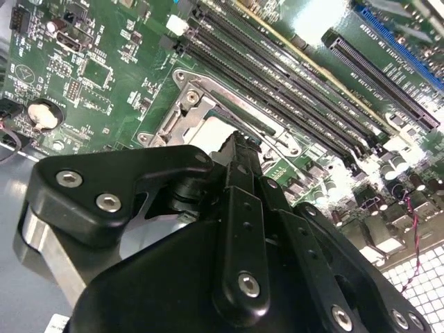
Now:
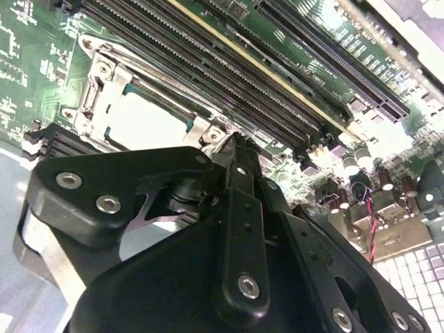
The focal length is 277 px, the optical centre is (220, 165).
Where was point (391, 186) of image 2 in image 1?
[424, 186]
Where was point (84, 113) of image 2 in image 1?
[162, 136]
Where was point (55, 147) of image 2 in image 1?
hidden
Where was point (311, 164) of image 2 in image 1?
[362, 170]
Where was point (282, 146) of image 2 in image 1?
[332, 157]
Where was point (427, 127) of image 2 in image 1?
out of view
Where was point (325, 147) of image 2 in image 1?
[374, 155]
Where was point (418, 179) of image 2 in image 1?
[440, 181]
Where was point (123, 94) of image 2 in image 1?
[204, 118]
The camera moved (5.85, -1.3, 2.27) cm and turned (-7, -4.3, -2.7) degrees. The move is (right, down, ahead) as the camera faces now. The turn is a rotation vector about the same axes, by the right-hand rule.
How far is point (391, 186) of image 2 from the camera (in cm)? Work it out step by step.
Match in image 1: (424, 186)
Lens distortion: small
Corrected for the turn = (424, 186) rotated by (7, 4.3, 2.7) degrees = (457, 163)
Shift in x = 457 - 391 = 66 px
Pixels from centre = 457 - 220 = 237 px
Depth = (focal length * move right - pixels from centre * move ahead) / shift = (277 * 5.85 - 237 * 2.27) / 66 = (1620.45 - 537.99) / 66 = 1082.46 / 66 = 16.4 cm
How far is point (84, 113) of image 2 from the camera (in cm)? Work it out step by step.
Match in image 1: (162, 136)
Lens distortion: small
Corrected for the turn = (162, 136) rotated by (7, 4.3, 2.7) degrees = (185, 100)
Shift in x = 185 - 84 = 101 px
Pixels from centre = 185 - 220 = -35 px
Depth = (focal length * move right - pixels from centre * move ahead) / shift = (277 * 5.85 - (-35) * 2.27) / 101 = (1620.45 - (-79.45)) / 101 = 1699.9 / 101 = 16.8 cm
